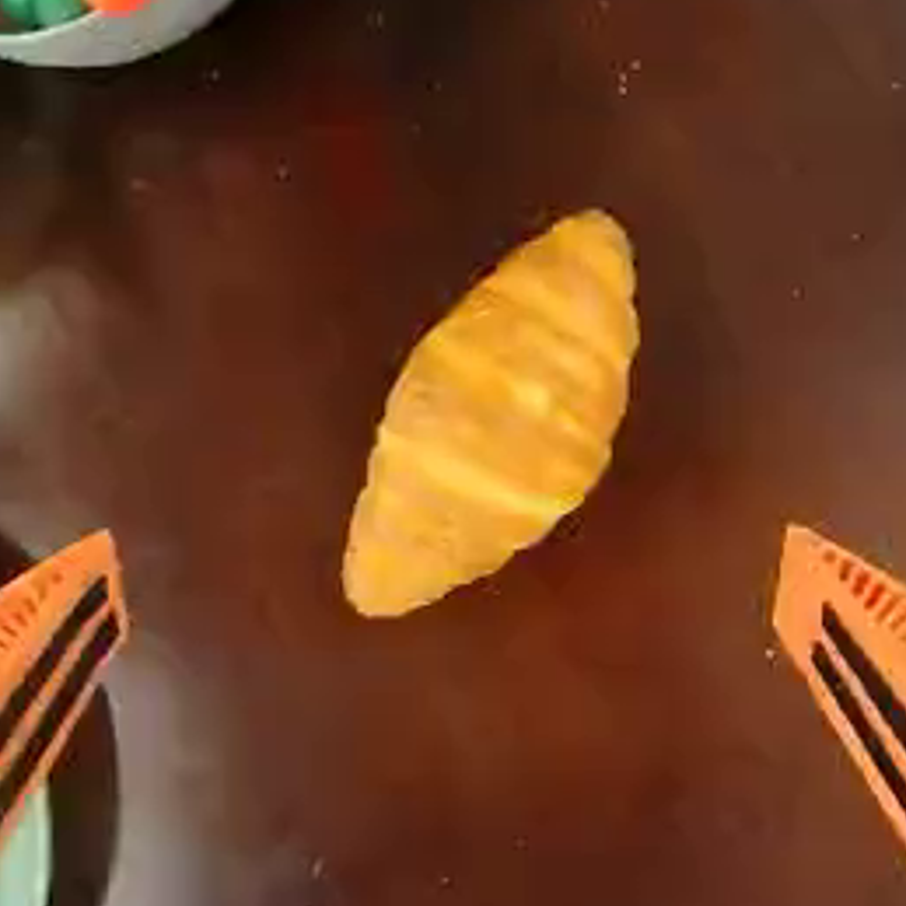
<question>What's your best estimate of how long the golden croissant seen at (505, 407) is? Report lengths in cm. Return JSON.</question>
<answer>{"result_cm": 12.5}</answer>
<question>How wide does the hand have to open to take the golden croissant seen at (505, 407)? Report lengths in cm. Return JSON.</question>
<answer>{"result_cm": 6.8}</answer>
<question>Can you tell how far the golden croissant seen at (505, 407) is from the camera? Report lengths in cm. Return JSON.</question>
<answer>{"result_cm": 24.1}</answer>
